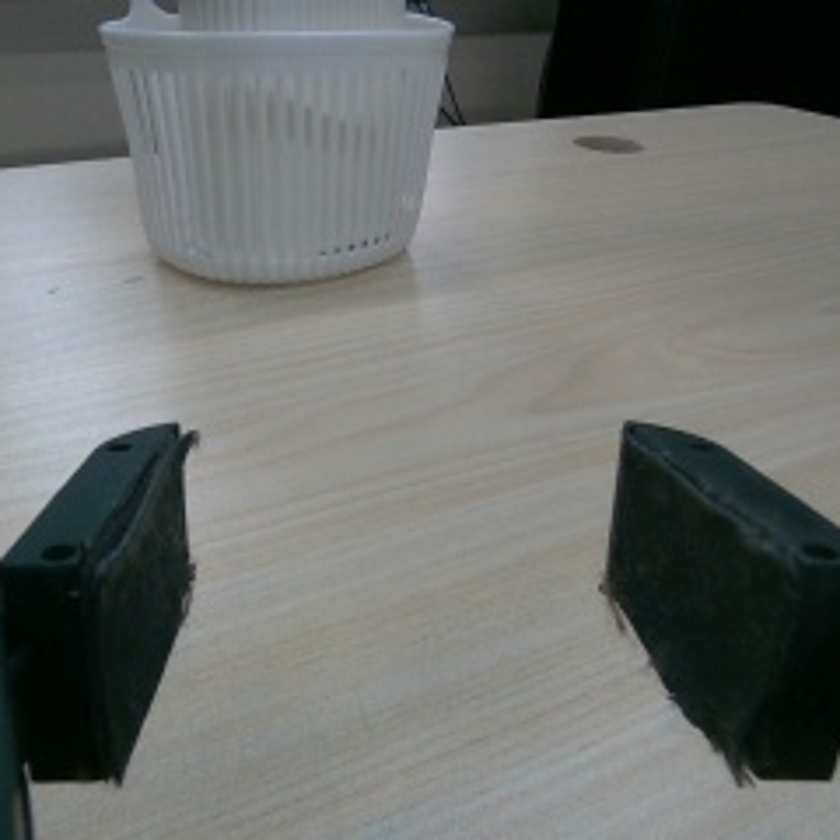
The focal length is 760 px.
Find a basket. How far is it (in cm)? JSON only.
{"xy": [278, 159], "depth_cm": 28.8}
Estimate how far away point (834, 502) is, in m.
0.215
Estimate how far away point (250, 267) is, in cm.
31.5
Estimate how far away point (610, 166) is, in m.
0.516
